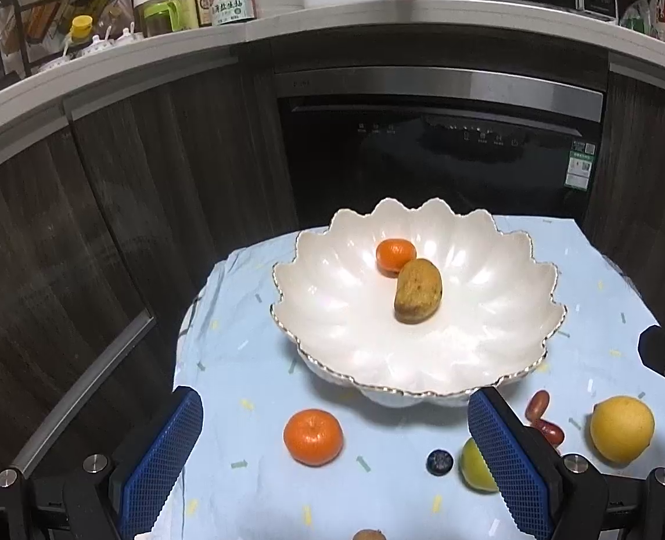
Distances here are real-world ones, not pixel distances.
From the spot at (62, 379), how far is the spot at (342, 324)?
roughly 39.4 cm
From the camera's point of view, which is nearer: the spot at (234, 38) or the spot at (392, 411)?
the spot at (392, 411)
In the actual world, the spot at (392, 411) is how far from the spot at (248, 298)?
roughly 22.1 cm
Which is closest to the camera between the spot at (342, 324) and the spot at (155, 211)?
the spot at (342, 324)
